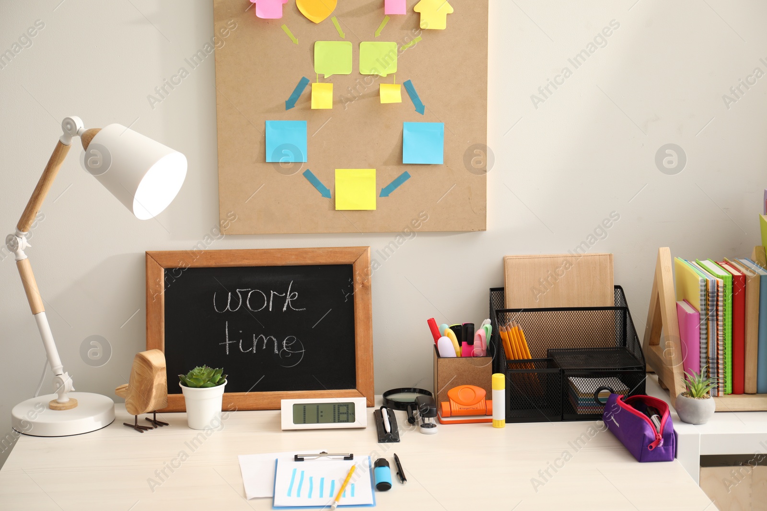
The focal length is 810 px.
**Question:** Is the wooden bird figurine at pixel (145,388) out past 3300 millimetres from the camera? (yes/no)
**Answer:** No.

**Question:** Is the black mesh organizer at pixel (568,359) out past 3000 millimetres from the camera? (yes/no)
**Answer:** No.

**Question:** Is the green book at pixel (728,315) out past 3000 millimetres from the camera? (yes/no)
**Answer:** No.

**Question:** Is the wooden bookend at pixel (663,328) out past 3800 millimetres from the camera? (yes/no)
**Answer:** No.

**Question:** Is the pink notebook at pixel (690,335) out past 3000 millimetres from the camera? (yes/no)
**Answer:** No.

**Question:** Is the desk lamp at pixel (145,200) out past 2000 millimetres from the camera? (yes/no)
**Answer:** No.

